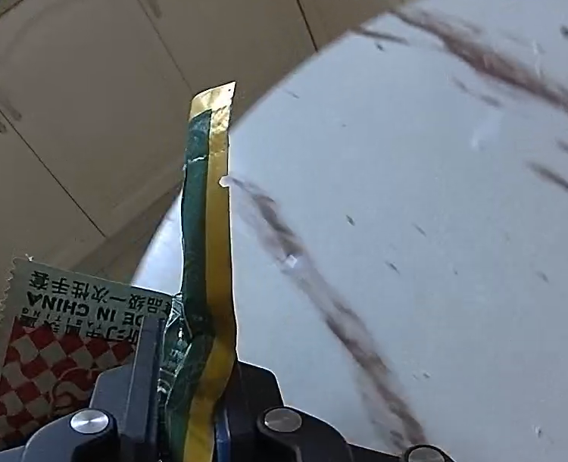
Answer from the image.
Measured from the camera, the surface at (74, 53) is 98 centimetres away.
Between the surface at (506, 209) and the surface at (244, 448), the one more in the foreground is the surface at (244, 448).
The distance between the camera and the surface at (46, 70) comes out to 95 centimetres.
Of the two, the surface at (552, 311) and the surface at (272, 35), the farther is the surface at (272, 35).
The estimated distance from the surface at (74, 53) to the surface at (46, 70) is 8 centimetres.
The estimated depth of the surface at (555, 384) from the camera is 13 centimetres.
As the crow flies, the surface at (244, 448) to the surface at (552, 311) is 12 centimetres.
